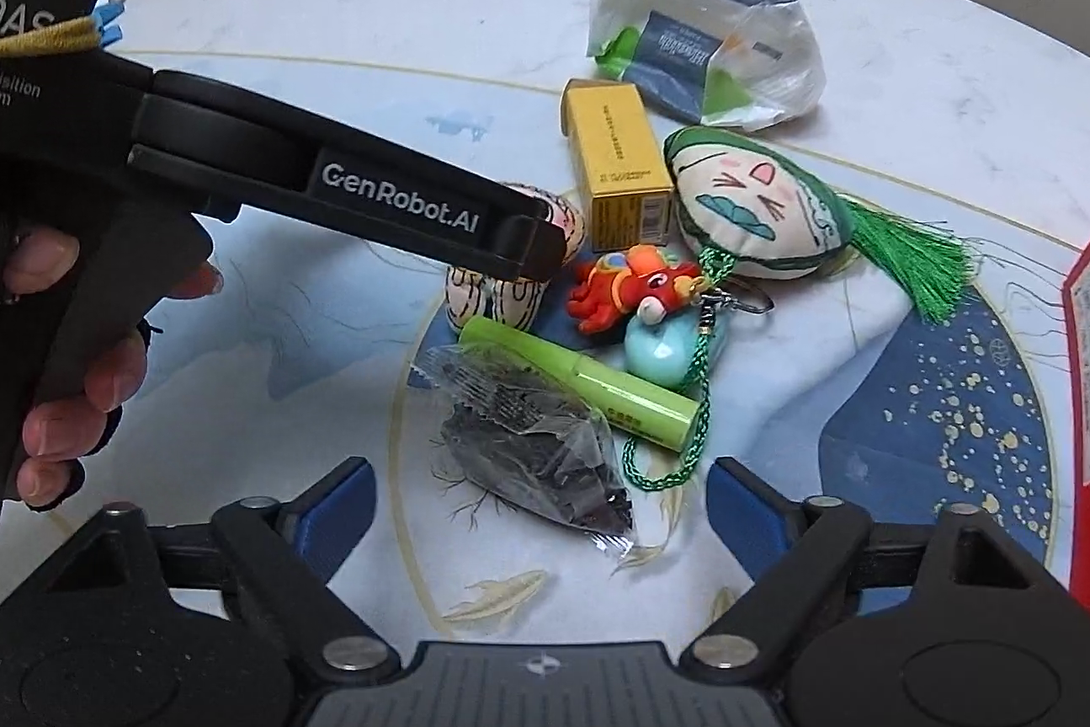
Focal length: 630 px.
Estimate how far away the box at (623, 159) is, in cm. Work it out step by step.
True size ≈ 3.4 cm
Opposite edges: (575, 172), (661, 150)
Size in pixels = √((661 − 575)² + (172 − 150)²) = 89 px
Depth = focal length × true size ÷ size in pixels = 630 × 3.4 ÷ 89 = 24.1 cm
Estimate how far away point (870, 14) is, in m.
0.365
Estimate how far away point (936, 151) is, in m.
0.277
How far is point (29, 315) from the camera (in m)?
0.102
